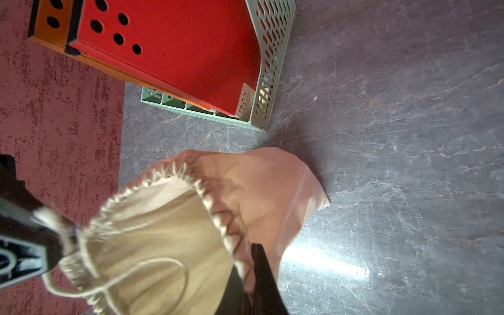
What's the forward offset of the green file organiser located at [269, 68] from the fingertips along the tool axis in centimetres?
30.4 cm.
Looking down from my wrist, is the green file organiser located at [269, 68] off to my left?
No.
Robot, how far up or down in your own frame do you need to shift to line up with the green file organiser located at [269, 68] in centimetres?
Up by 7.3 cm.
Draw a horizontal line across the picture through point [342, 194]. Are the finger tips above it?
No.
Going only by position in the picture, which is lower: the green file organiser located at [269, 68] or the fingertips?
The fingertips.
